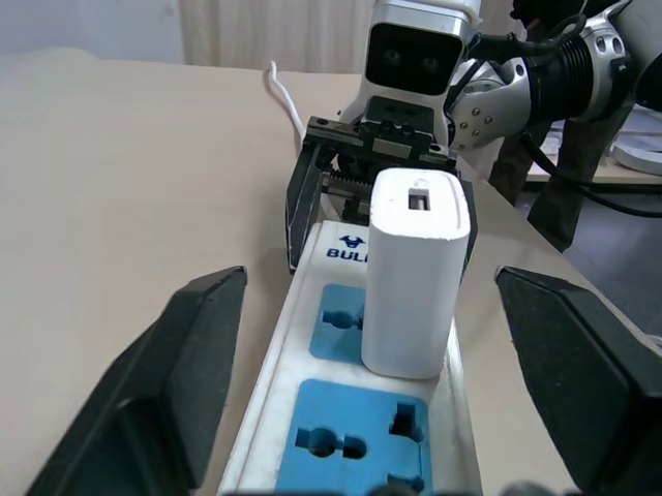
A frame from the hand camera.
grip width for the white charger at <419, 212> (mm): 22
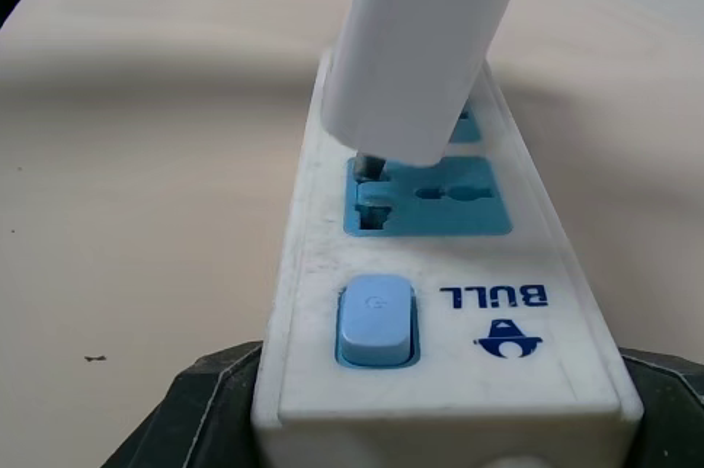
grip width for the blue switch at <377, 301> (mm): 10
